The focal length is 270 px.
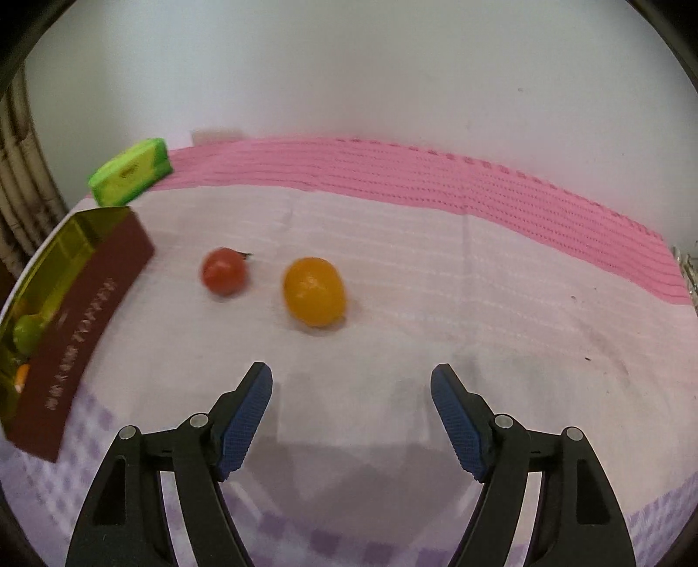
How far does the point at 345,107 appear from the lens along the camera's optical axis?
29.7cm

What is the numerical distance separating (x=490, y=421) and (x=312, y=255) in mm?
156

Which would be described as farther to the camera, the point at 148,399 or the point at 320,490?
the point at 148,399

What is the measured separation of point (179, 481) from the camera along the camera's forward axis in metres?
0.044

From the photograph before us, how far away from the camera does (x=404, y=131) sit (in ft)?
1.007

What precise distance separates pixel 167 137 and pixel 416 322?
0.554 meters

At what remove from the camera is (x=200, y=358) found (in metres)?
0.141

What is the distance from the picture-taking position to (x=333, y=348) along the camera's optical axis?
14.7cm

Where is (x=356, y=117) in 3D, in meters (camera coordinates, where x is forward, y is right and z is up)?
(0.306, 0.010, 0.241)

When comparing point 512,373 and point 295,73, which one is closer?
point 512,373

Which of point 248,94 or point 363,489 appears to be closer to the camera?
point 363,489

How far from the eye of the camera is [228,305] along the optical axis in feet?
0.542

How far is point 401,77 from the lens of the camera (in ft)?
0.814

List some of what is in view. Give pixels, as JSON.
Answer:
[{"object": "gold tin", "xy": [66, 244]}]

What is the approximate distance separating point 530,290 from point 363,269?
12.8cm

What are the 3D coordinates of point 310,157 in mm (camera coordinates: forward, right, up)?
(294, -48, 168)

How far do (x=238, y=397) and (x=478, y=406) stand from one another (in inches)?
3.25

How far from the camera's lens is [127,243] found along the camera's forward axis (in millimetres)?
165
